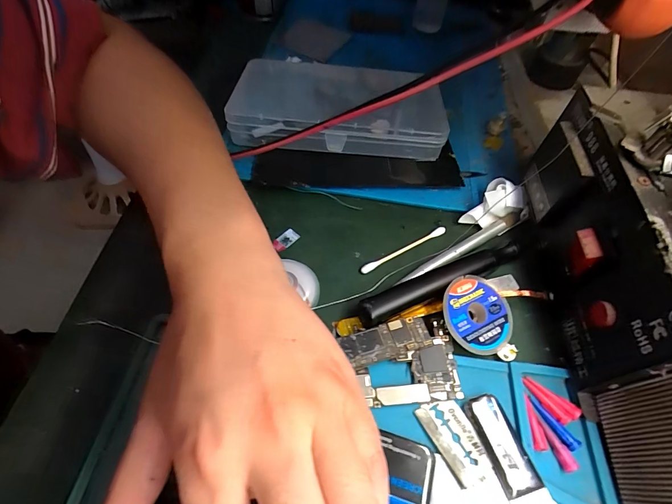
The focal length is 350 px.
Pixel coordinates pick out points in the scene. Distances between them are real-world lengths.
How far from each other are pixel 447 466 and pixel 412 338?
62 millimetres

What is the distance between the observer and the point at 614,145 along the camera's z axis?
0.602 ft

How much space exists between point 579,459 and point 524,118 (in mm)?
286

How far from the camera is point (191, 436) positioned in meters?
0.121

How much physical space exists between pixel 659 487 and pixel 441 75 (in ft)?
0.710

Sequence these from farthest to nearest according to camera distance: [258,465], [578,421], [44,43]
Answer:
[44,43] → [578,421] → [258,465]

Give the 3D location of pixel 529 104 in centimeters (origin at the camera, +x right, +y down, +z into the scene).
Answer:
(18.3, -14.0, 33.4)

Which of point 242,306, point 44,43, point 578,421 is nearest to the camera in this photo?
point 242,306

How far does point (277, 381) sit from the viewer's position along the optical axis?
0.440 ft

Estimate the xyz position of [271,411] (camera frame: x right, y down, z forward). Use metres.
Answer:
(-0.023, 0.057, 0.125)

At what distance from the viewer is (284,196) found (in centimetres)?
26.0

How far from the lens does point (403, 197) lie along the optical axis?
0.879ft

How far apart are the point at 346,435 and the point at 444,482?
0.231 feet

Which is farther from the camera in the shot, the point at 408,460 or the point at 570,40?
the point at 570,40

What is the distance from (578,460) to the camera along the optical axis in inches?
6.88

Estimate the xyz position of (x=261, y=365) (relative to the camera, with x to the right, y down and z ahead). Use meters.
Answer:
(-0.029, 0.044, 0.138)

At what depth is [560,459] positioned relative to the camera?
0.569 feet

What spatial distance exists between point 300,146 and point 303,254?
94 millimetres

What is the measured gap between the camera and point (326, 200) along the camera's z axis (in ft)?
0.867

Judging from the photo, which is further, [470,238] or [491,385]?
[470,238]

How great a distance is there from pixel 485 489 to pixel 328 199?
19.5cm

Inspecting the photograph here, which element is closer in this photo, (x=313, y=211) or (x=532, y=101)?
(x=313, y=211)

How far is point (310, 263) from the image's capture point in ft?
0.768
